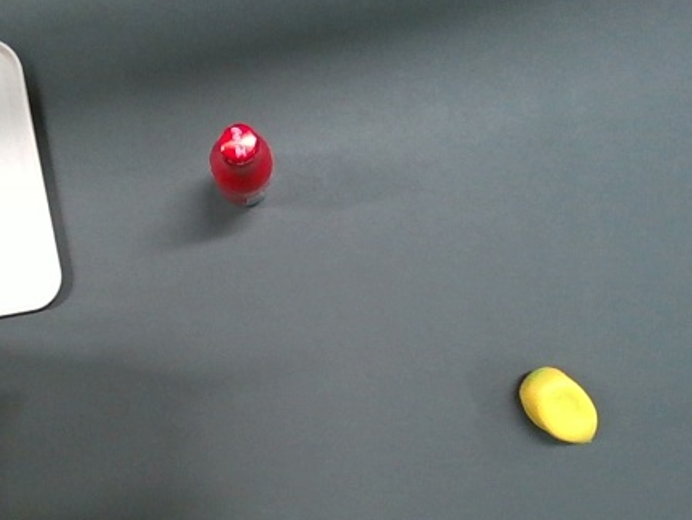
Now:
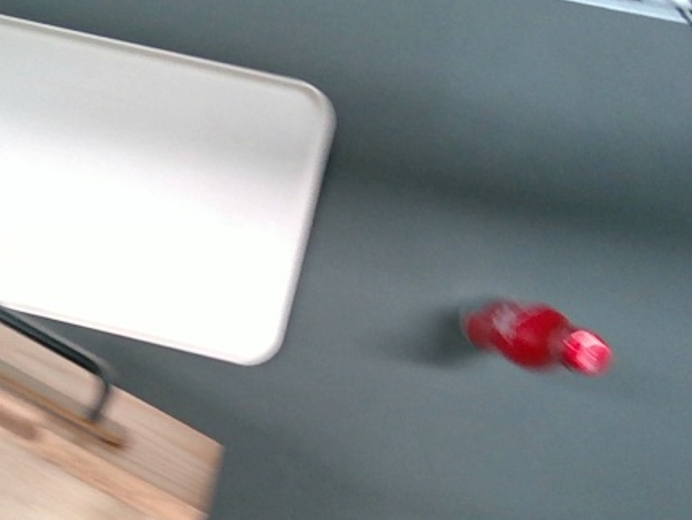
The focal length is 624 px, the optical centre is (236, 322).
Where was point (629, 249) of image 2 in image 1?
[339, 59]
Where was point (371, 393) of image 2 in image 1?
[168, 286]
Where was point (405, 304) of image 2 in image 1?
[162, 194]
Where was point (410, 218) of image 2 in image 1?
[132, 117]
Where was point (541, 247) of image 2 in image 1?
[259, 92]
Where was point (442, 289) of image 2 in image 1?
[189, 167]
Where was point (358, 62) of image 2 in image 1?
[28, 1]
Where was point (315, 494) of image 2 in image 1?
[159, 400]
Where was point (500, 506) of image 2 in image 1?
[330, 340]
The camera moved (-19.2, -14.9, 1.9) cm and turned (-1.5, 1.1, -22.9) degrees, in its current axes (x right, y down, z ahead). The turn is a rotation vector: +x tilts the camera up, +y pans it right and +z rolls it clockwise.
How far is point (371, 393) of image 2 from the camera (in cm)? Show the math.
In image 1: (168, 286)
Lens distortion: small
With the camera's turn undone = (168, 286) rotated by (1.5, -1.1, 22.9) degrees = (179, 244)
Shift in x = 179 − 371 = -192 px
Pixels from centre = 179 − 236 = -57 px
Depth = (focal length × move right − pixels from centre × move ahead) / shift = (624 × (-19.2) − (-57) × 1.9) / (-192) = (-11980.8 − (-108.3)) / (-192) = -11872.5 / (-192) = 61.8 cm
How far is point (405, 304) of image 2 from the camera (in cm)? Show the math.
In image 1: (162, 194)
Lens distortion: small
With the camera's turn undone = (162, 194) rotated by (1.5, -1.1, 22.9) degrees = (209, 156)
Shift in x = 209 − 405 = -196 px
Pixels from centre = 209 − 236 = -27 px
Depth = (focal length × move right − pixels from centre × move ahead) / shift = (624 × (-19.2) − (-27) × 1.9) / (-196) = (-11980.8 − (-51.3)) / (-196) = -11929.5 / (-196) = 60.9 cm
